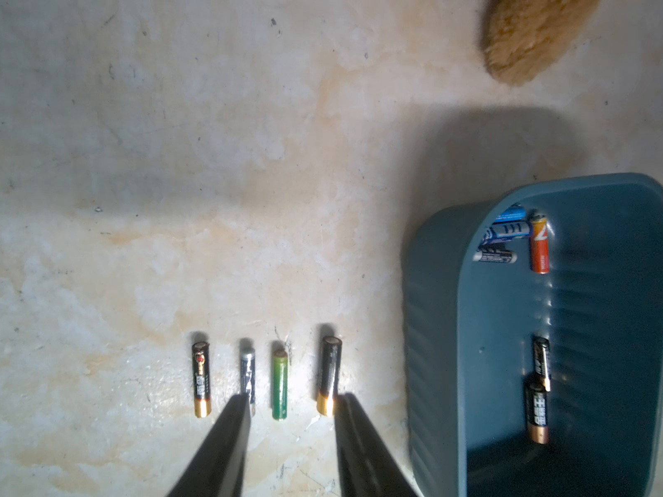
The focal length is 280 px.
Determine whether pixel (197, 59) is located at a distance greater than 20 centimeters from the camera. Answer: no
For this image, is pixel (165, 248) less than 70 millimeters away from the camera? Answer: no
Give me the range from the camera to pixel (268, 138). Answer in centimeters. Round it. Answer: 17 centimeters
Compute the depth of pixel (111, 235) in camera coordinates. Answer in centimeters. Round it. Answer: 15 centimeters
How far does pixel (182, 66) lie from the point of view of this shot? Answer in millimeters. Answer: 149 millimeters
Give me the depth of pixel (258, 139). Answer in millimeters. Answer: 167 millimeters
